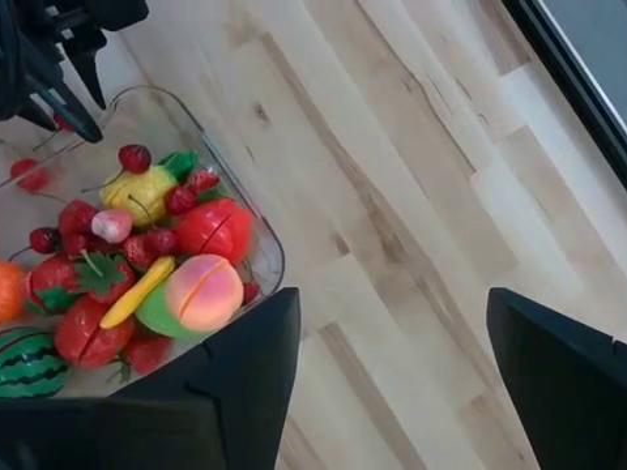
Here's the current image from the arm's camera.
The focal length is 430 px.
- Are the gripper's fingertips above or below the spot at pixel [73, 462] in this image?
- Above.
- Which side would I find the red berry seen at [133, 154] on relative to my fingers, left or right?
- Left.
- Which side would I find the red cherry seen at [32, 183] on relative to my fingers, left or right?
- Left.
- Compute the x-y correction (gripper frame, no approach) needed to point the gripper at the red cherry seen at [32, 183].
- Left by 29.2 cm, down by 2.9 cm.
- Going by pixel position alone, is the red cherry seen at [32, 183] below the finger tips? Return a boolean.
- False.
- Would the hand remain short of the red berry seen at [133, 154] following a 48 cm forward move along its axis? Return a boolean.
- False
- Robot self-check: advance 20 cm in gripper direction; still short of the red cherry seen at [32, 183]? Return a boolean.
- True
